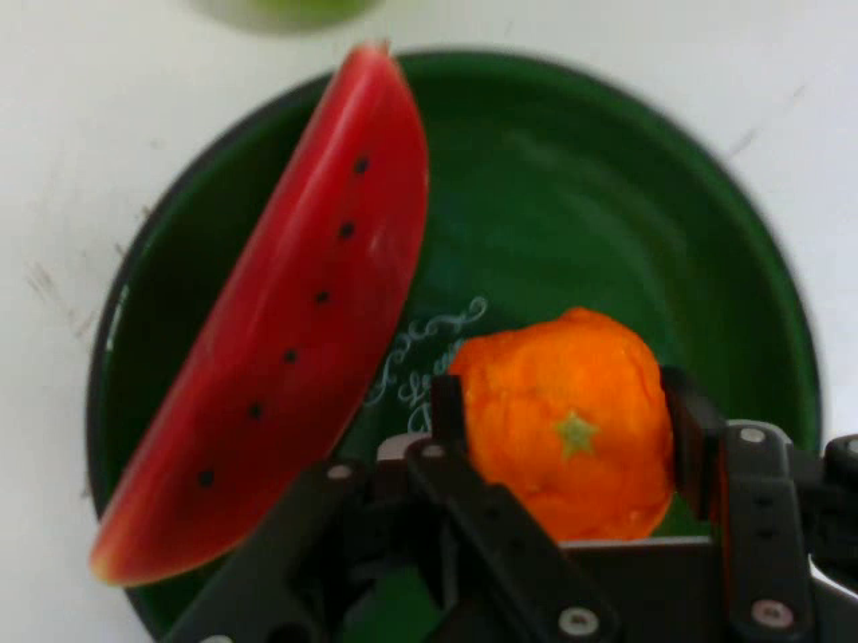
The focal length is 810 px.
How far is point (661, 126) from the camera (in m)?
0.241
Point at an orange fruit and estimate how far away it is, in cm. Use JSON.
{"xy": [570, 422], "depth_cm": 17.0}
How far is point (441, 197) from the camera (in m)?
0.267
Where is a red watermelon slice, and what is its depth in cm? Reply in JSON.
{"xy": [283, 348], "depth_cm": 21.2}
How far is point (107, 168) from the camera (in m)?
0.283
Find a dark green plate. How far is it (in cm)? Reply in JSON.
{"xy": [603, 176], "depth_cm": 25.5}
